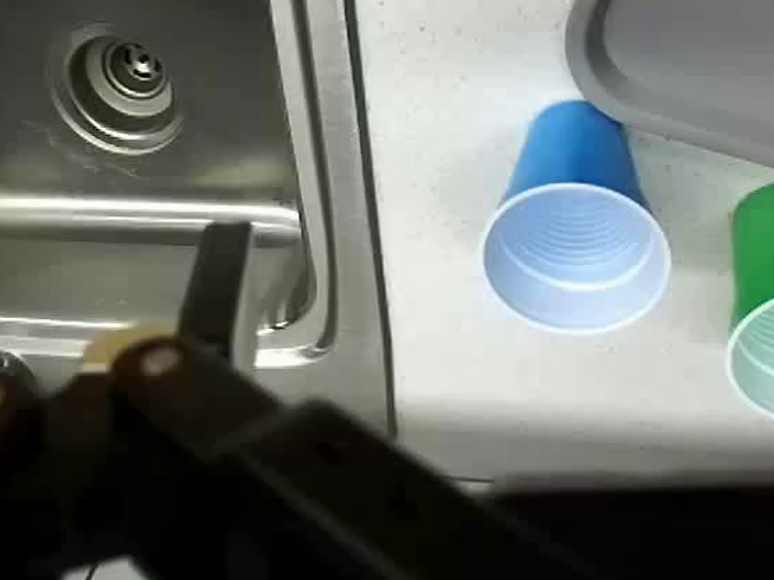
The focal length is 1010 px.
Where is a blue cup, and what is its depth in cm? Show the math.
Location: (578, 262)
Opposite edges: (528, 134), (604, 330)
Size in pixels = √((604 − 528)² + (330 − 134)²) = 210 px
True size ≈ 11.2 cm
Depth = focal length × true size ÷ size in pixels = 1010 × 11.2 ÷ 210 = 53.9 cm
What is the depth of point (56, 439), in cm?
11.2
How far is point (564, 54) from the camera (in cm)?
56.9
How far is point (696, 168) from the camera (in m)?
0.590
